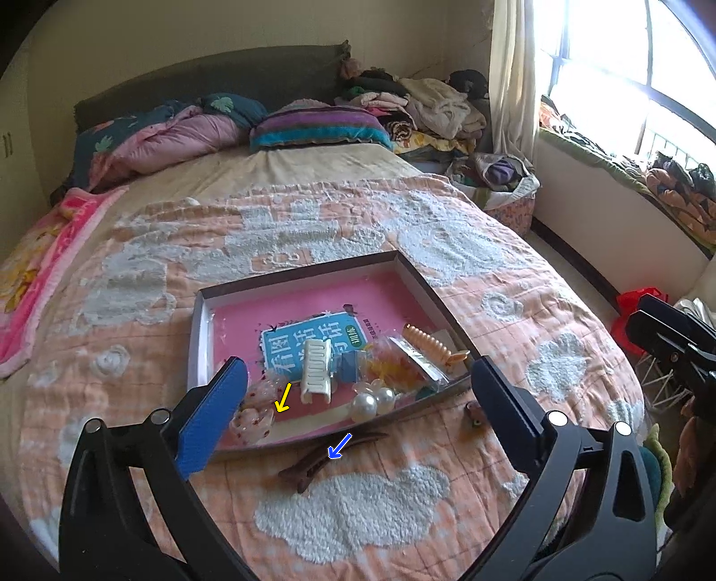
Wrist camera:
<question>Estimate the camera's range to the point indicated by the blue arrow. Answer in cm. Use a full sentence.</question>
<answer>The range from the camera to the point indicated by the blue arrow is 20.8 cm.</answer>
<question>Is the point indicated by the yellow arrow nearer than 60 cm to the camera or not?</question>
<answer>yes</answer>
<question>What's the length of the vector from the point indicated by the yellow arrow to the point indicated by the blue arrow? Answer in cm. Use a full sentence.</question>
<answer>As the crow flies, the point indicated by the yellow arrow to the point indicated by the blue arrow is 7.7 cm.</answer>
